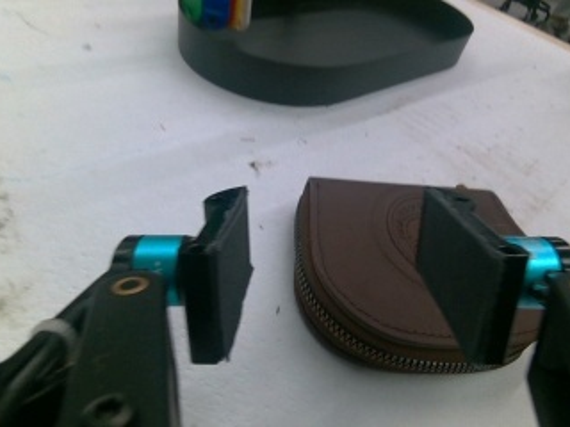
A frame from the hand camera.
What's the spatial distance between pixel (x=383, y=351) and the brown pouch at (x=387, y=258)? [centimetres] Leave out the unit.
Answer:
4
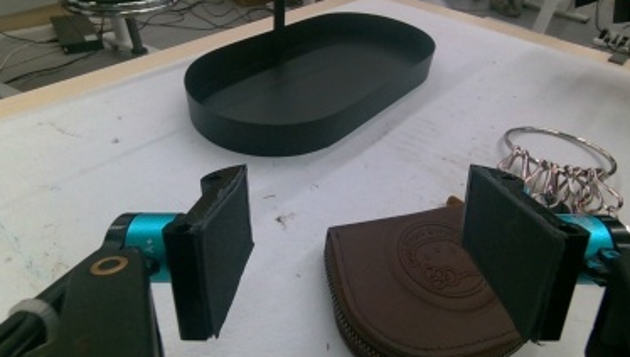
What's the spatial distance between pixel (x=273, y=59) and the brown zip pouch at (x=415, y=295)? [centimetres] Leave out the unit.
Answer:
32
